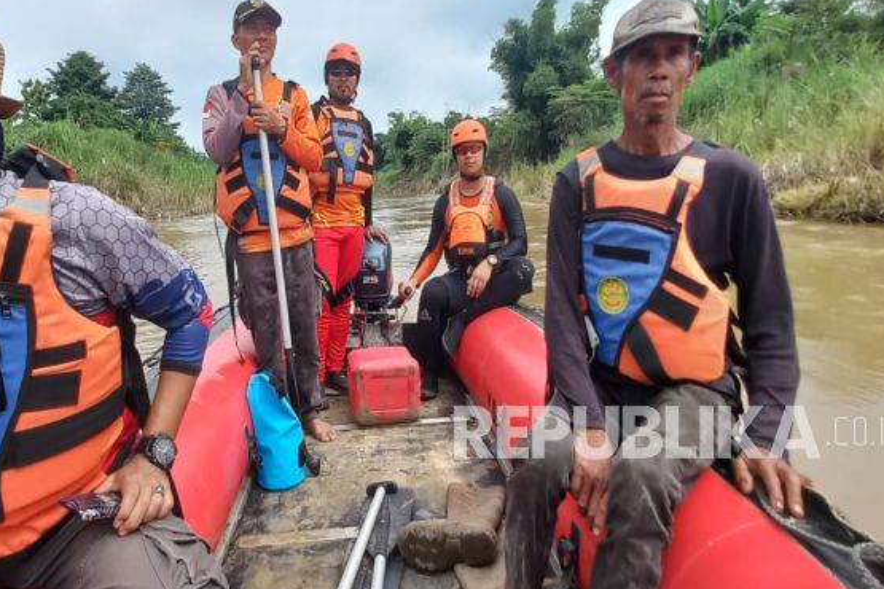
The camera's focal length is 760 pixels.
Which one is more in the foreground, the paddle shaft near (276,241) or the outboard motor?
the paddle shaft
What's the depth to the orange rescue jacket sleeve near (434,241)?
10.9 feet
I want to know how far the camouflage bucket hat near (655,21) is from the camera.
5.0 feet
Please report the distance between the lens and point (703,406).
4.8 feet
Estimate the distance that separates the orange rescue jacket sleeve near (434,241) and the paddle shaft near (276,241).
3.2 feet
How far is point (706,222) from where the picture was taken?
5.0 feet
